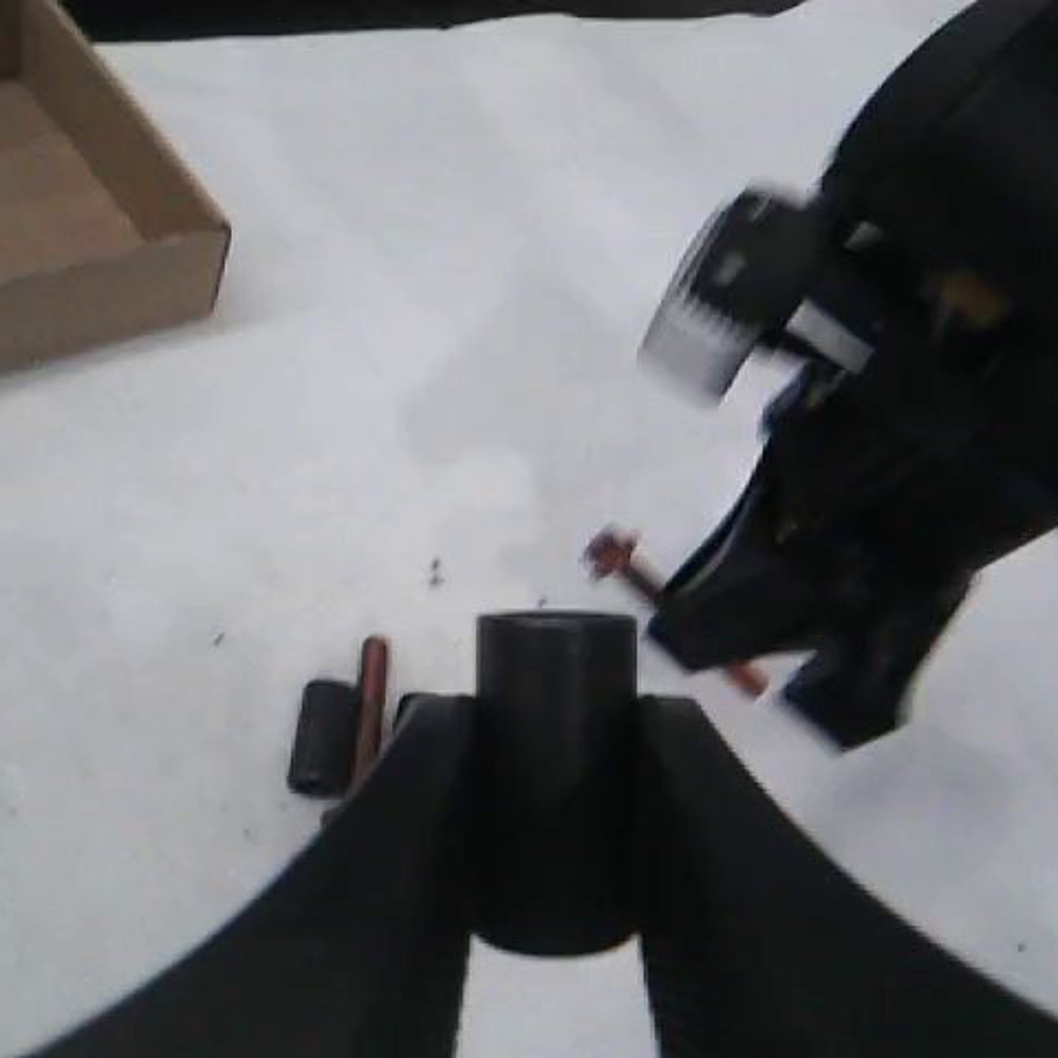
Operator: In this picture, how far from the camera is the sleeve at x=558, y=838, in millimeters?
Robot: I'd estimate 101 mm.
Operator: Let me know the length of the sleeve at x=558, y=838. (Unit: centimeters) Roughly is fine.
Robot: Maybe 3 cm.
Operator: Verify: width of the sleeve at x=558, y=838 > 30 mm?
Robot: no
